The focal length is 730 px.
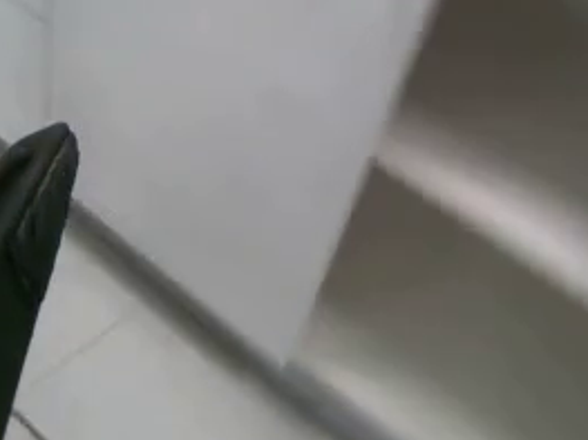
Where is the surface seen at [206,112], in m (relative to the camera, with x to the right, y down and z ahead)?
(-0.079, -0.097, 0.658)

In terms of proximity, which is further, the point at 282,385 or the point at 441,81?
the point at 282,385

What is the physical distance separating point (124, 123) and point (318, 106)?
0.268 m

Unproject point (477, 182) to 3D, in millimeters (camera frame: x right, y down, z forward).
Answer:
(145, -30, 577)

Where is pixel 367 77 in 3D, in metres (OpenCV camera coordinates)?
(0.053, -0.104, 0.526)

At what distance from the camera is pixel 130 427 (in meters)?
0.798

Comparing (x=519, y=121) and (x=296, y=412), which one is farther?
(x=296, y=412)

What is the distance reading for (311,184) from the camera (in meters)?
0.614

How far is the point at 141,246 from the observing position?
836mm

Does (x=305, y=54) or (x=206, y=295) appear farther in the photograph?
(x=206, y=295)

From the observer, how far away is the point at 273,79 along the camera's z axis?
588 millimetres

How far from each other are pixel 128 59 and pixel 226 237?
19.8 cm

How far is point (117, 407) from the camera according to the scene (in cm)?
81.2

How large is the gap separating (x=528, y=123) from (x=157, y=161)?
36.4 centimetres

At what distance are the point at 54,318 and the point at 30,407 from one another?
118mm

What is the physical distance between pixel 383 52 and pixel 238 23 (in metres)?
0.139

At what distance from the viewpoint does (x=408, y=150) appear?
0.585 metres

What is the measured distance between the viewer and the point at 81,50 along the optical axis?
29.29 inches

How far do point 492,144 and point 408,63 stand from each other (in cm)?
15.5

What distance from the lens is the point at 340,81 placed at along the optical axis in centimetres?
54.5

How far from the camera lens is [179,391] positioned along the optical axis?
83.9cm
